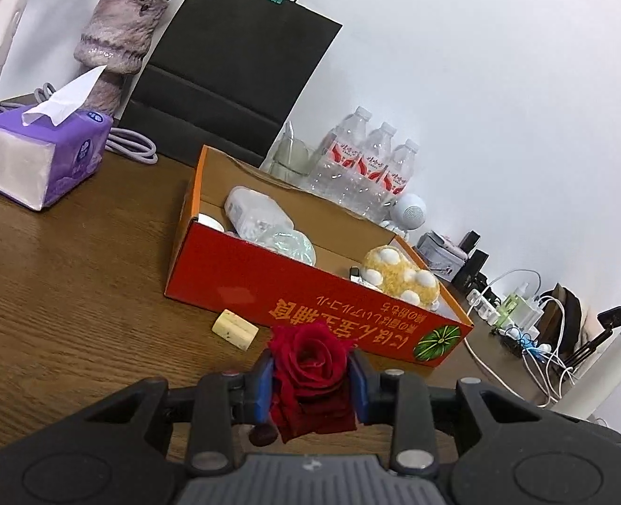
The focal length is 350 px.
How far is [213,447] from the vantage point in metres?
0.06

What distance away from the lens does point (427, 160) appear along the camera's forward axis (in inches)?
28.81

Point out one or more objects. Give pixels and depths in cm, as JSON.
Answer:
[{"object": "small yellow block", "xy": [235, 328], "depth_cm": 25.3}, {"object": "white plastic case", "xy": [256, 215], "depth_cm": 38.8}, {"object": "yellow plush toy", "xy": [402, 279], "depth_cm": 39.7}, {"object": "black paper bag", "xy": [230, 69], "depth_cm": 48.8}, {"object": "red box", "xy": [268, 286], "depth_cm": 26.7}, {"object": "purple tissue pack", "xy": [42, 163], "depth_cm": 22.0}]

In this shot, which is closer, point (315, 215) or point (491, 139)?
point (315, 215)

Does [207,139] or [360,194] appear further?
[360,194]

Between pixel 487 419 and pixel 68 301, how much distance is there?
0.24 m

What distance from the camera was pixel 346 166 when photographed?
0.66 m

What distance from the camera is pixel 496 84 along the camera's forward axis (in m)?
0.66

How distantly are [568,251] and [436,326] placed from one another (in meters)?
0.93

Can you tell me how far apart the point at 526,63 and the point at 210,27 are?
2.280ft

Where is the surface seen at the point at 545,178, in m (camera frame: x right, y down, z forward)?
(0.638, -0.210, 0.791)

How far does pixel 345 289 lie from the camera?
285 millimetres

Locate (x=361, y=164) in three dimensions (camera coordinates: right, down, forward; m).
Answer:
(0.097, -0.170, 0.660)

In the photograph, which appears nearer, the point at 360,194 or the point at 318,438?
the point at 318,438

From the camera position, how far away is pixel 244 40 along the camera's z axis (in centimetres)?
47.2

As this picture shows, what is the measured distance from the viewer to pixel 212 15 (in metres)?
0.44

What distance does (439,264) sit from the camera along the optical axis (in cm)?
78.2

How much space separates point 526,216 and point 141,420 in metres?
1.01
